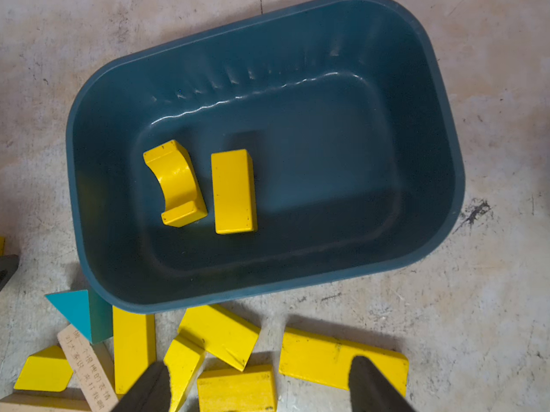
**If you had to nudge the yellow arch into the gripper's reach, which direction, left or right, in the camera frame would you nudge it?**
Right

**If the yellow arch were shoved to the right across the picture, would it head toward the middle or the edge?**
The middle

